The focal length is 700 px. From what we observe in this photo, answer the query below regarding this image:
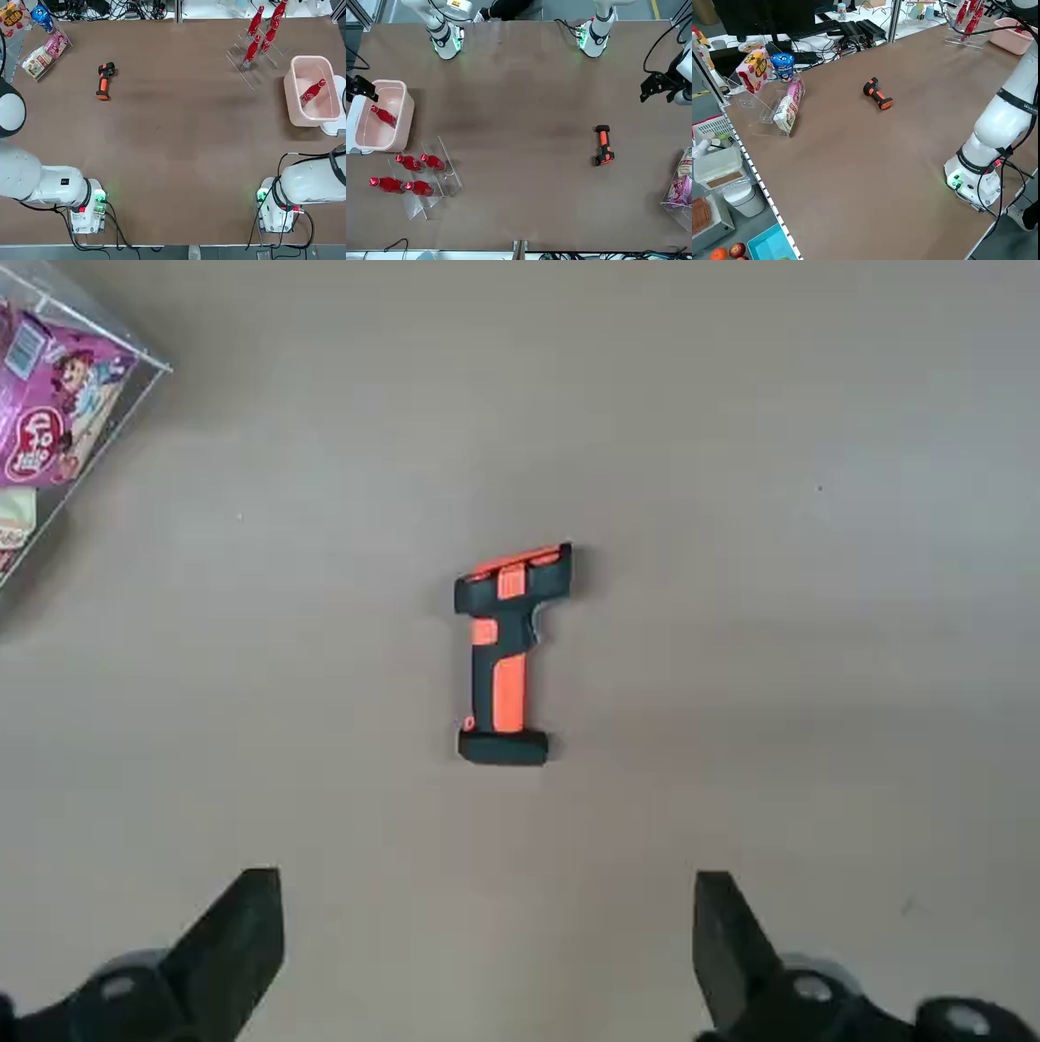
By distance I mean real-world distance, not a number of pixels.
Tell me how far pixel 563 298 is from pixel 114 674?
0.52 metres

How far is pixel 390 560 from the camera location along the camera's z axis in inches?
24.48

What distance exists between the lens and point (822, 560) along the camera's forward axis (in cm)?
60.5

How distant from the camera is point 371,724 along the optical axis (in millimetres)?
639

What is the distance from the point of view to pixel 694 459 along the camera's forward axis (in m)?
0.60

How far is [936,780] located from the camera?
620 millimetres

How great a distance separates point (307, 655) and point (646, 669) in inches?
12.00

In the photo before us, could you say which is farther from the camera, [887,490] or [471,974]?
[471,974]

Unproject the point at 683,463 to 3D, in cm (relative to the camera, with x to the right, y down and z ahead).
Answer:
(14.2, -16.2, 60.1)

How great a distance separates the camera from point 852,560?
0.60 m

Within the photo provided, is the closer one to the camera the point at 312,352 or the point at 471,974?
the point at 312,352

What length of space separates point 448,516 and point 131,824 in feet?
1.36

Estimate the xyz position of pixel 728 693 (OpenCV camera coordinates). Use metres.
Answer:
(0.186, 0.037, 0.621)

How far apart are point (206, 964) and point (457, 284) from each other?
1.978 ft

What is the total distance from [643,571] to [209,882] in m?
0.50

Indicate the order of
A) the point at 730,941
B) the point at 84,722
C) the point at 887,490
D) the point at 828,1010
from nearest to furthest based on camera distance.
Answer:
the point at 828,1010 → the point at 730,941 → the point at 887,490 → the point at 84,722

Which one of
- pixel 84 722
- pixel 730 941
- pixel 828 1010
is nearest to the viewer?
pixel 828 1010

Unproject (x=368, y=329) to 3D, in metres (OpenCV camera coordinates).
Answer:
(-0.130, -0.275, 0.600)

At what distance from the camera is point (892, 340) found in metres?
0.58

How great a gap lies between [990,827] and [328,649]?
24.43 inches

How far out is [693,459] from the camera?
0.60 m

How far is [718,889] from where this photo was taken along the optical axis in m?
0.13
